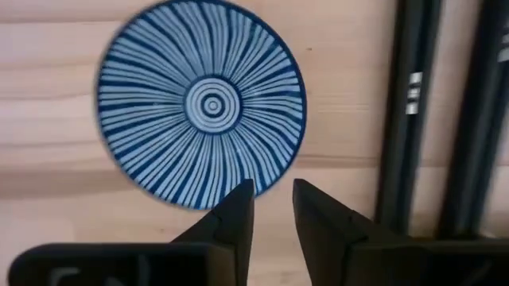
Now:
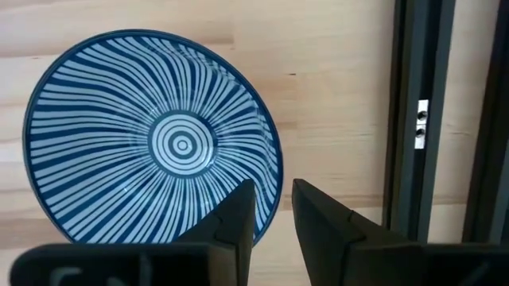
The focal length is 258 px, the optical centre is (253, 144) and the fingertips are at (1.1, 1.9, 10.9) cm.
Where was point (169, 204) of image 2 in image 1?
[198, 157]
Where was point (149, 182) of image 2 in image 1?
[182, 137]
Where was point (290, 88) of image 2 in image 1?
[308, 61]
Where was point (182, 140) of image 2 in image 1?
[213, 101]
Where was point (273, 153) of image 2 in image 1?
[298, 111]
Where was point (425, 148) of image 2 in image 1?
[417, 117]
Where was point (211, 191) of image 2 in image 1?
[235, 147]
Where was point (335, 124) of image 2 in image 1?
[342, 94]
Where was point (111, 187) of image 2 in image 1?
[149, 138]
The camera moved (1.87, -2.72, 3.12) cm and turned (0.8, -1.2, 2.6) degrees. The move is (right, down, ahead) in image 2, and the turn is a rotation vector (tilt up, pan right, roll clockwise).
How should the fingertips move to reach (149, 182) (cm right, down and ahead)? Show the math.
Match in image 1: (182, 137)
Lens distortion: small
Without the rotation = (182, 137) rotated by (-0.8, 1.2, -2.6) degrees = (188, 144)
Shift in x = 188 − 149 = 39 px
Pixels from centre = 188 − 253 = -65 px
Depth = (focal length × move right − pixels from centre × move ahead) ÷ shift = (258 × 1.87 − (-65) × 3.12) ÷ 39 = (482.46 − (-202.8)) ÷ 39 = 685.26 ÷ 39 = 17.6 cm
Right of the camera = (x − centre x) × depth ÷ focal length = (149 − 253) × 17.6 ÷ 258 = -7.1 cm
Down from the camera = (y − centre y) × depth ÷ focal length = (182 − 144) × 17.6 ÷ 258 = 2.6 cm
From the fingertips = (right, down, depth) − fingertips = (-7.1, 2.6, 17.6) − (1.1, 1.9, 10.9) = (-8.2, 0.7, 6.7) cm
Between the fingers? no
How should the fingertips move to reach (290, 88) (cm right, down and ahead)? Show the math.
Match in image 1: (308, 61)
Lens distortion: small
Without the rotation = (308, 61) rotated by (-0.8, 1.2, -2.6) degrees = (310, 62)
Shift in y = 62 − 88 = -26 px
Pixels from centre = 62 − 144 = -82 px
Depth = (focal length × move down − pixels from centre × move ahead) ÷ shift = (258 × (-2.72) − (-82) × 3.12) ÷ (-26) = (-701.76 − (-255.84)) ÷ (-26) = -445.92 ÷ (-26) = 17.2 cm
Right of the camera = (x − centre x) × depth ÷ focal length = (290 − 253) × 17.2 ÷ 258 = 2.5 cm
Down from the camera = (y − centre y) × depth ÷ focal length = (88 − 144) × 17.2 ÷ 258 = -3.7 cm
From the fingertips = (right, down, depth) − fingertips = (2.5, -3.7, 17.2) − (1.1, 1.9, 10.9) = (1.4, -5.6, 6.3) cm
Between the fingers? no
